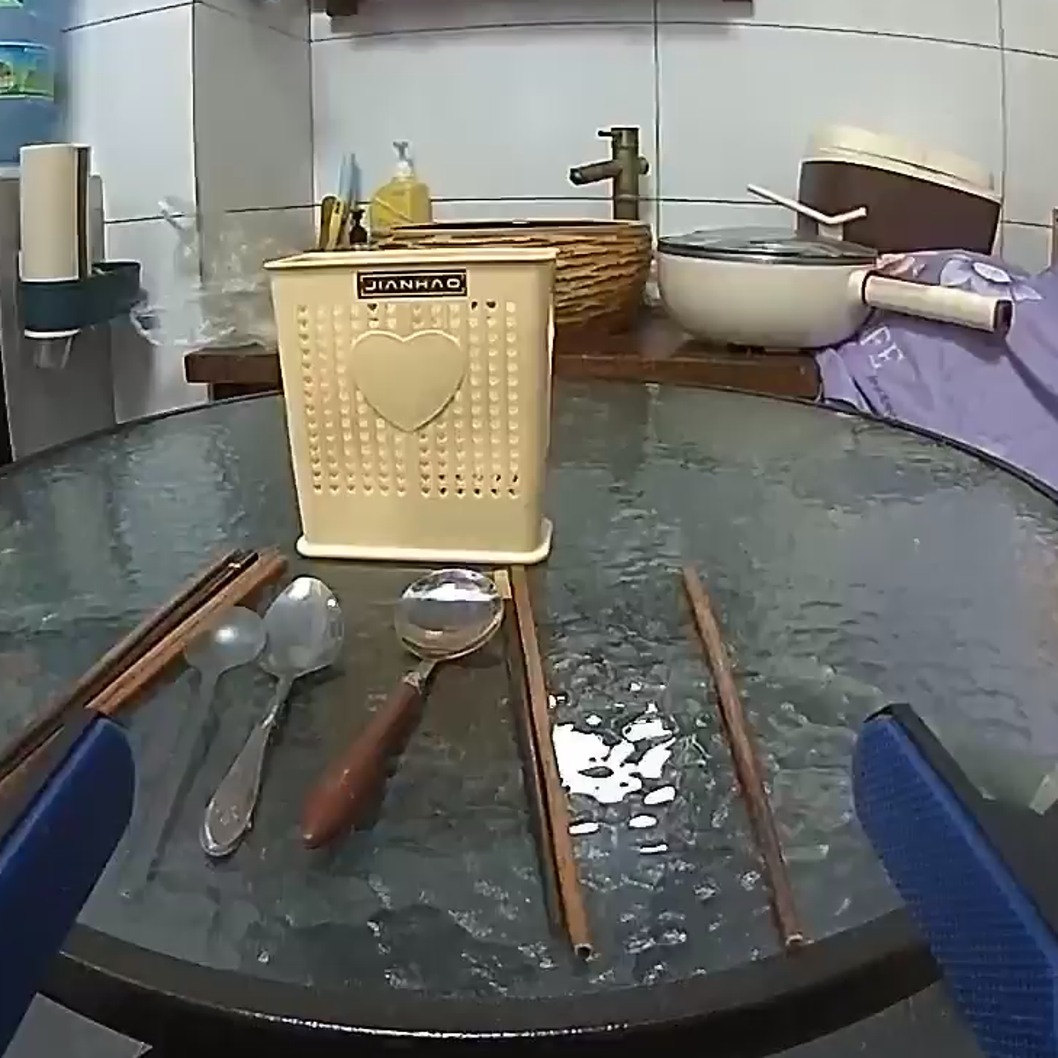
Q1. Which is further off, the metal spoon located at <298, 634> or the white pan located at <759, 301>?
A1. It's the white pan.

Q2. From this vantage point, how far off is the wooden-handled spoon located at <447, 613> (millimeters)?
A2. The camera is 371 mm from the wooden-handled spoon located at <447, 613>.

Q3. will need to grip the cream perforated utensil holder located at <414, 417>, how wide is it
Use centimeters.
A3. I'd estimate 13.4 cm.

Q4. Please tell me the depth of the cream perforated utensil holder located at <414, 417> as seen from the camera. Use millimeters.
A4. Maybe 444 mm.

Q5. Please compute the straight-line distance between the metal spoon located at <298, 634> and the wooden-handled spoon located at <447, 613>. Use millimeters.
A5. I get 63 mm.

